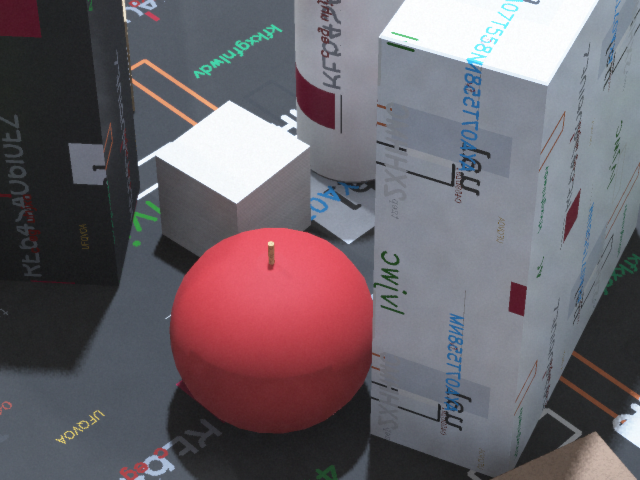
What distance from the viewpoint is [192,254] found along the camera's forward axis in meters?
0.86

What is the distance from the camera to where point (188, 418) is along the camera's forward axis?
78.8cm

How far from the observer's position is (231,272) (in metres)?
0.74

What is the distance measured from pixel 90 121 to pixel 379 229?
0.479ft

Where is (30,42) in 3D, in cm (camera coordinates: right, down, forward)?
(-11.4, -7.8, 74.8)

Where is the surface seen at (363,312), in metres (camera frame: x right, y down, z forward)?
(0.017, 0.029, 0.751)

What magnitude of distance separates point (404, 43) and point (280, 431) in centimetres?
19.5

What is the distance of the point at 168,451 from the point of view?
0.78 m

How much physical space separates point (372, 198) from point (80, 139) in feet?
0.53

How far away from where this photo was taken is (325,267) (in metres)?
0.75

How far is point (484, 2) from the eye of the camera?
64.8cm

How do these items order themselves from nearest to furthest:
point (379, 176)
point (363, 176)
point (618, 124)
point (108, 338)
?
point (379, 176) < point (618, 124) < point (108, 338) < point (363, 176)

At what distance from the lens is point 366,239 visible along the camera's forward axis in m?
0.86

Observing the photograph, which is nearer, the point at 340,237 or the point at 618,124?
the point at 618,124

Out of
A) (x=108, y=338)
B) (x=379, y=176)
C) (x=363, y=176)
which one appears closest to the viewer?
(x=379, y=176)

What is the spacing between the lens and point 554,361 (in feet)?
2.56

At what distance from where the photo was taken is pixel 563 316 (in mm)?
767

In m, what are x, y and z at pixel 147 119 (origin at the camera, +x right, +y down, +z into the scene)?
(-0.084, -0.059, 0.924)

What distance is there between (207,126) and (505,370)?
0.20 meters

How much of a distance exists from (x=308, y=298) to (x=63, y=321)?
143 mm

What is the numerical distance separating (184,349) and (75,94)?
11.3cm

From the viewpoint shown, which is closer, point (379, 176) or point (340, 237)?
point (379, 176)
